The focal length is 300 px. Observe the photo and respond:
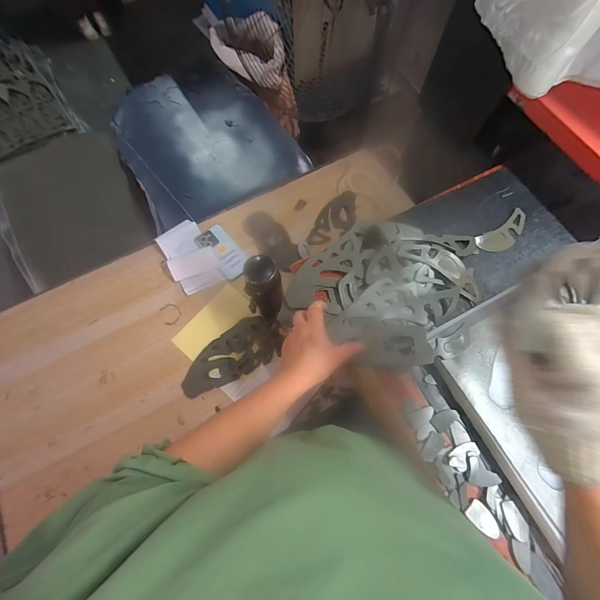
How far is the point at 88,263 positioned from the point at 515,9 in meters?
1.564

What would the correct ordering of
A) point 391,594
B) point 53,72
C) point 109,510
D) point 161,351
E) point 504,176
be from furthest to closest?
point 53,72 → point 161,351 → point 504,176 → point 109,510 → point 391,594

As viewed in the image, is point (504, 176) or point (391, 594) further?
point (504, 176)

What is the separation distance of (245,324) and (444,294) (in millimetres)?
464

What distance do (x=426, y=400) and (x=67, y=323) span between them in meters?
0.859

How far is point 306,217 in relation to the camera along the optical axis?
0.852 m

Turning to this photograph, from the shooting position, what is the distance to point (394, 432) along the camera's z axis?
0.434 meters

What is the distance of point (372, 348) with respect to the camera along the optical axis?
1.495 ft

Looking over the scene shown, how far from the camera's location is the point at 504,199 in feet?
1.820

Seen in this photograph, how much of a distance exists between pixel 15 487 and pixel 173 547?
2.427ft

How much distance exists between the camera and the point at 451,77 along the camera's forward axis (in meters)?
0.612

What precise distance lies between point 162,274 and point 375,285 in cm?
59.5

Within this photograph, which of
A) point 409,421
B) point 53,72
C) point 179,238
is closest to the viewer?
point 409,421

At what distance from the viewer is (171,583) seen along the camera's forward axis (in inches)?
6.68

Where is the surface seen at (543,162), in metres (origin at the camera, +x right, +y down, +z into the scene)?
(0.459, -0.260, 0.564)

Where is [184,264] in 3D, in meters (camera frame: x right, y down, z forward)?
(-0.305, -0.093, 0.790)

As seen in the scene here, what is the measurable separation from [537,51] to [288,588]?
0.509 m

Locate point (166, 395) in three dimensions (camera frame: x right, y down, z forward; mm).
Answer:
(-312, 223, 699)

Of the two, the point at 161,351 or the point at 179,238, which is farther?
the point at 179,238

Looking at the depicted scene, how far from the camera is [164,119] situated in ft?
4.169

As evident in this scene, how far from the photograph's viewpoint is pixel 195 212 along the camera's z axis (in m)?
1.113

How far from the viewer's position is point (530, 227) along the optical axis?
21.07 inches

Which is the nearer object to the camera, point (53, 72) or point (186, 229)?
point (186, 229)
